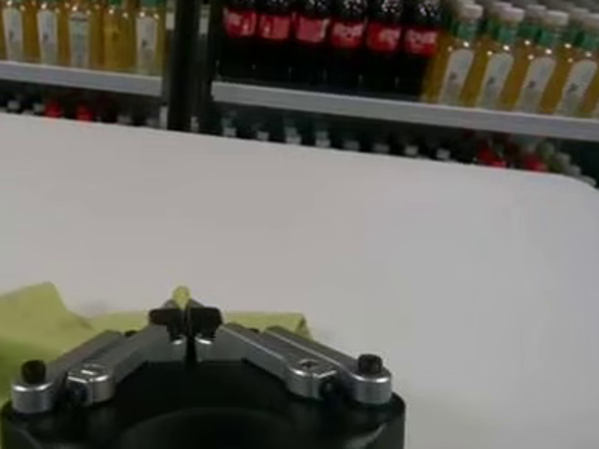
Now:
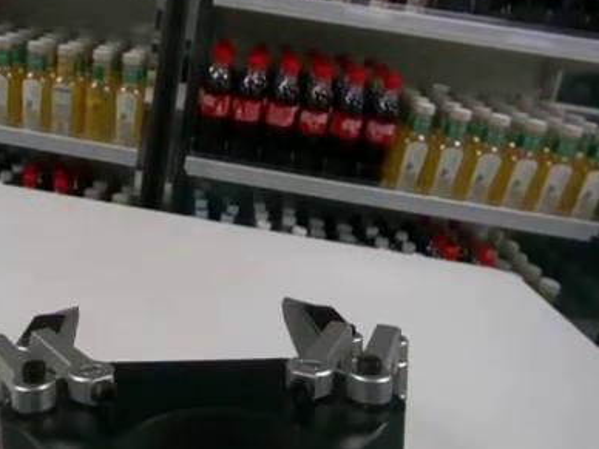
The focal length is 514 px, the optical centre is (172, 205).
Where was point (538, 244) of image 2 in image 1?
[594, 153]
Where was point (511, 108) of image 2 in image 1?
[569, 5]
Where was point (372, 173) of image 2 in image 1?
[412, 87]
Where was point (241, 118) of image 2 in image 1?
[269, 35]
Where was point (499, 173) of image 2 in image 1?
[553, 78]
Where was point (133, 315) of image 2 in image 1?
[172, 236]
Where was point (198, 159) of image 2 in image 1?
[225, 84]
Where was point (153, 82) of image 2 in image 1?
[173, 5]
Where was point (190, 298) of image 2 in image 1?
[230, 217]
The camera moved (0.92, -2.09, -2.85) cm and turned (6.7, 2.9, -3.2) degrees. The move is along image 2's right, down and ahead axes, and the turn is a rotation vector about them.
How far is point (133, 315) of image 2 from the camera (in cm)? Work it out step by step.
Match in image 1: (172, 236)
Lens distortion: small
With the camera's turn undone = (172, 236) rotated by (-6.7, -2.9, 3.2) degrees = (142, 296)
Shift in y = 296 - 315 = -19 px
Pixels from centre = 296 - 205 = 91 px
Depth = (focal length * move down - pixels from centre * move ahead) / shift = (514 * (-2.09) - 91 * (-2.85)) / (-19) = (-1074.26 - (-259.35)) / (-19) = -814.91 / (-19) = 42.9 cm
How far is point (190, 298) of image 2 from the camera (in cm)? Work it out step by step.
Match in image 1: (230, 217)
Lens distortion: small
With the camera's turn undone = (230, 217) rotated by (-6.7, -2.9, 3.2) degrees = (202, 280)
Shift in y = 280 - 298 = -18 px
Pixels from centre = 280 - 205 = 75 px
Depth = (focal length * move down - pixels from centre * move ahead) / shift = (514 * (-2.09) - 75 * (-2.85)) / (-18) = (-1074.26 - (-213.75)) / (-18) = -860.51 / (-18) = 47.8 cm
